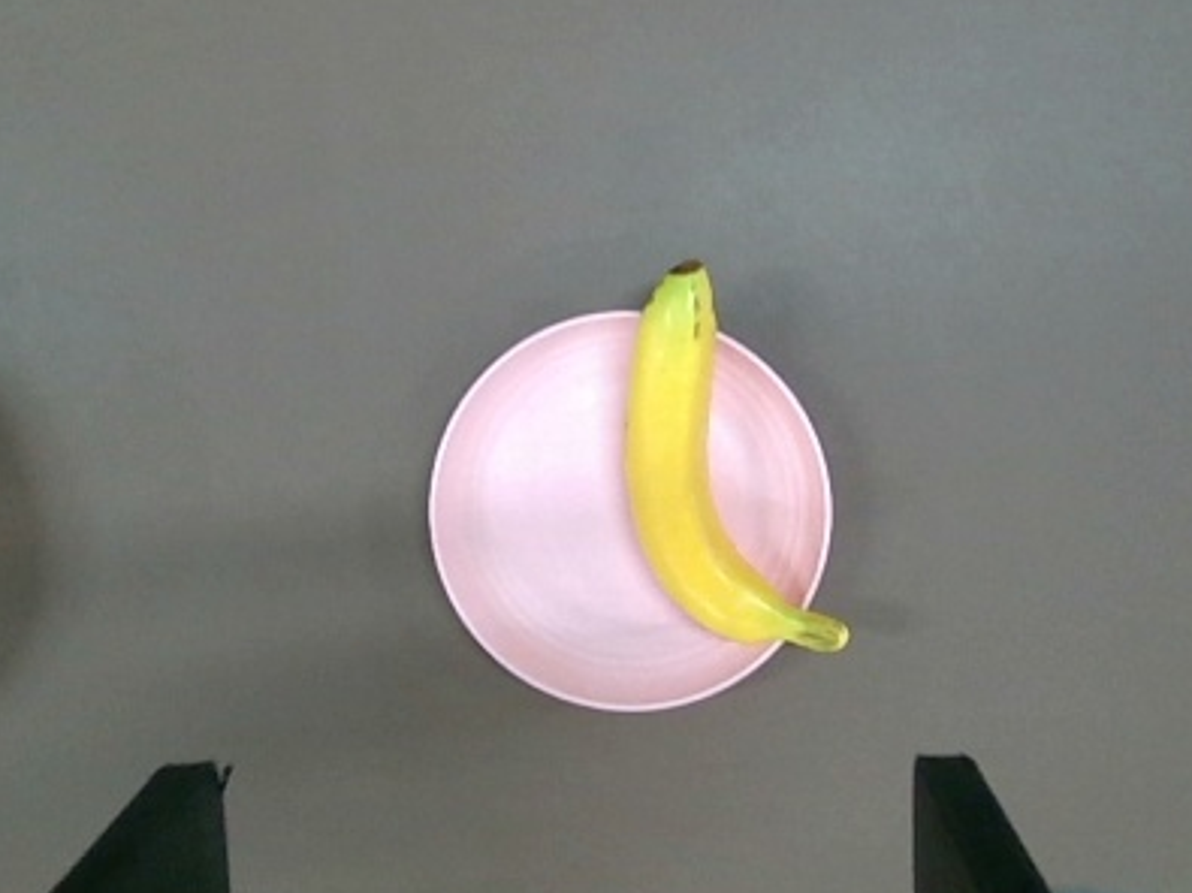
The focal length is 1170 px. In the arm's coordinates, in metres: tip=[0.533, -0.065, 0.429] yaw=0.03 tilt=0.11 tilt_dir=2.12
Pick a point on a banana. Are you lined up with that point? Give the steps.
Banana: at (701, 472)
Spot straight below the gripper: (663, 461)
Error right in the picture ≈ 0.019 m
Error up in the picture ≈ -0.007 m
Picture right, in the arm's axes = (cos(yaw), sin(yaw)) = (cos(0.03), sin(0.03)) = (1.000, 0.030)
Picture up, in the arm's axes = (-sin(yaw), cos(yaw)) = (-0.030, 1.000)
Move = error right × picture right + error up × picture up = 0.019 × (1.000, 0.030) + (-0.007) × (-0.030, 1.000) = (0.019, -0.006) m
Target = tip + move = (0.533, -0.065) + (0.019, -0.006) = (0.552, -0.071) m
Length of the move = √(0.019² + (-0.006)²) = 0.01992 m
Lined up (within 0.02 m)? 0.01992 < 0.02, so yes
